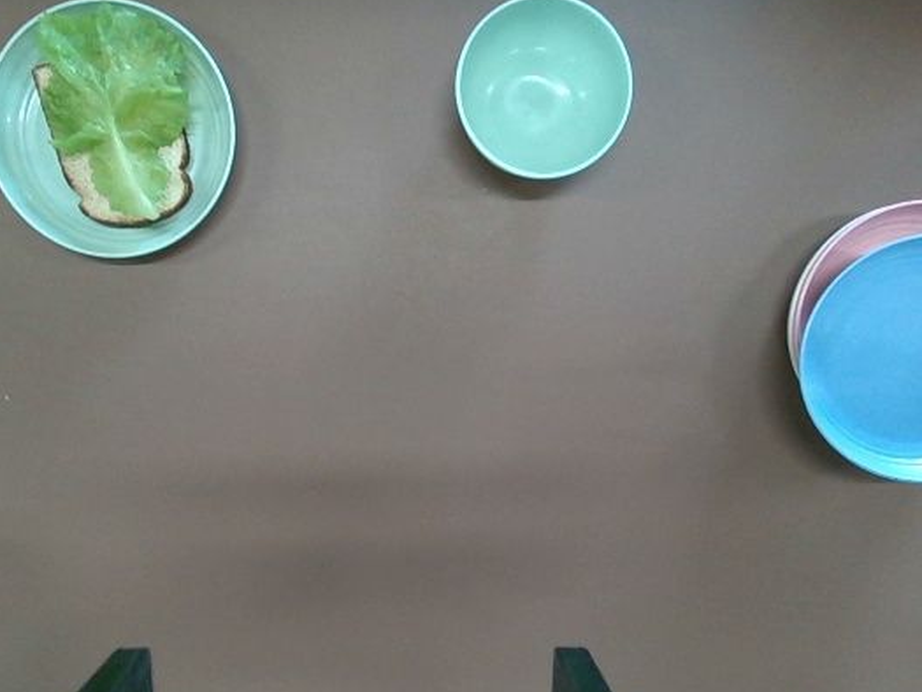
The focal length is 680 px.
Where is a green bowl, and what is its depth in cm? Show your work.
Location: (543, 83)
Edge pixels: (455, 86), (633, 86)
Span in the image = 633 - 455 = 178 px
Real span ≈ 13.8 cm
Distance = focal length * real span / span in the image = 680 * 13.8 / 178 = 52.7 cm
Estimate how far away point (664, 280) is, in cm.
58.5
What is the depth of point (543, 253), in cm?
58.0
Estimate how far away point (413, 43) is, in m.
0.56
